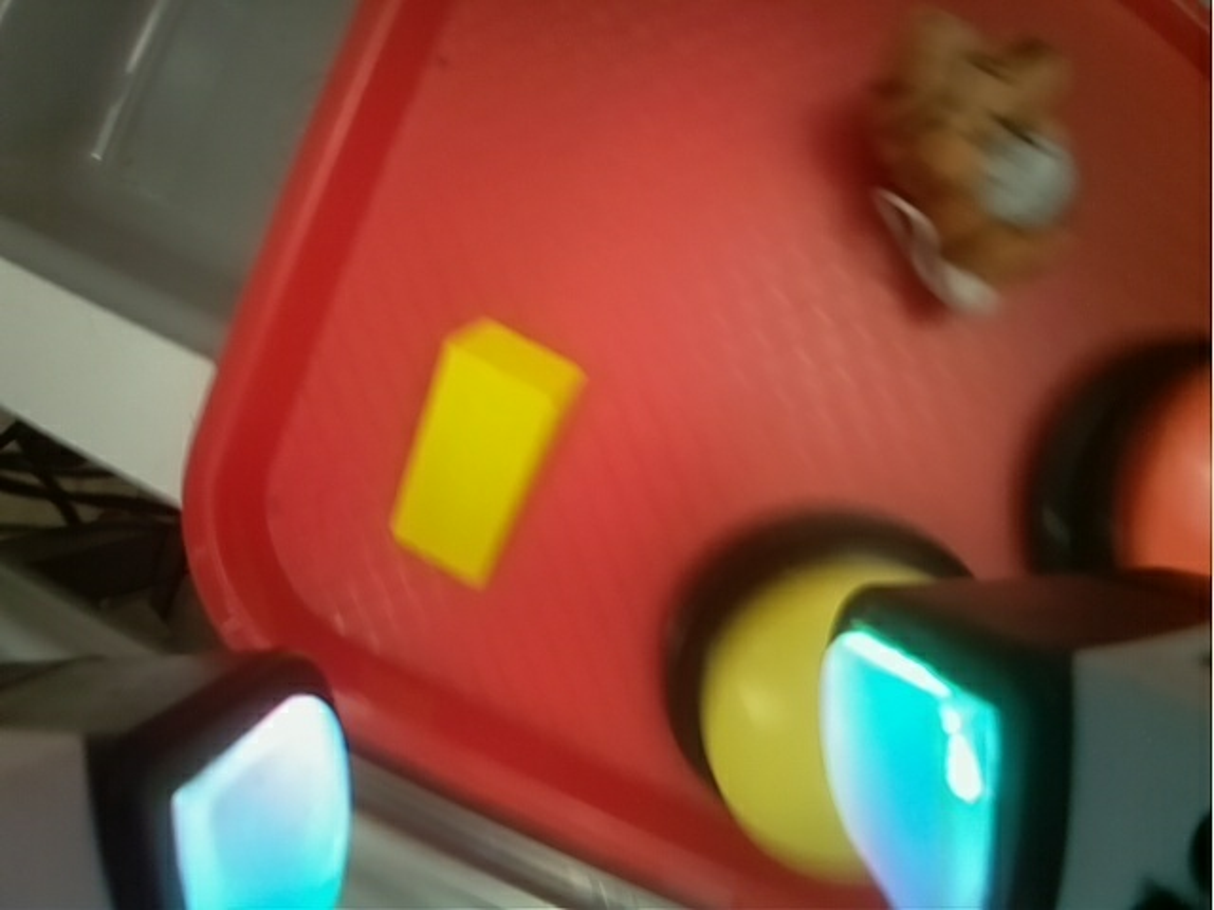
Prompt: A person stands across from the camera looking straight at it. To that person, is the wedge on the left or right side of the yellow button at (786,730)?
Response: Right.

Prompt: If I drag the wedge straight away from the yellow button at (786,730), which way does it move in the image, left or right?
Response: Left.

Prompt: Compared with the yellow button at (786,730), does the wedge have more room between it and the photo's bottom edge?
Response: Yes.

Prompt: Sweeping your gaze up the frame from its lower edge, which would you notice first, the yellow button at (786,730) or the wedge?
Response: The yellow button.

